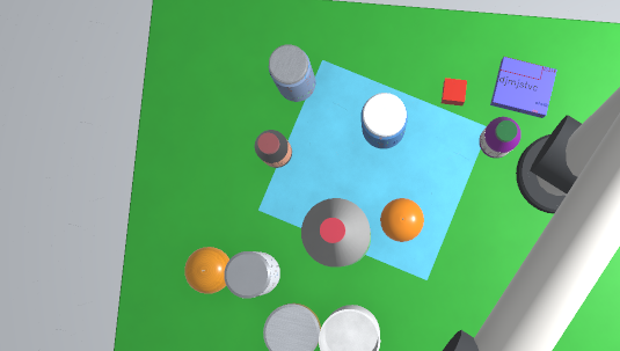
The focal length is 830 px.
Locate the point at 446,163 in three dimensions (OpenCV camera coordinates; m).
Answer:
(0.213, -0.018, 1.285)

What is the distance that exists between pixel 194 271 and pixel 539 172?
1.702 feet

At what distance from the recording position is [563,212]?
806 mm

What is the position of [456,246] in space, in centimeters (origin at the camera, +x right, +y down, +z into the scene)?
(22.6, 10.9, 127.2)

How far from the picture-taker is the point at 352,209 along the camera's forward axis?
104.3cm

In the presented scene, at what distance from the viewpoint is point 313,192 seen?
4.255ft

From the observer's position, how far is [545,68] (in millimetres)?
1260

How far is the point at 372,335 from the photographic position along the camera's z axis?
1.264 meters

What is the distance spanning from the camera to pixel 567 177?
108.0 cm

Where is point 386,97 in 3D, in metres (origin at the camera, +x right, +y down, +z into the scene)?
(0.109, -0.110, 1.176)

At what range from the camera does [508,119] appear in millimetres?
1199

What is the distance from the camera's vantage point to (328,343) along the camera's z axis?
4.160 ft

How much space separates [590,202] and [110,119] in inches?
60.87

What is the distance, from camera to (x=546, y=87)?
125.7 centimetres
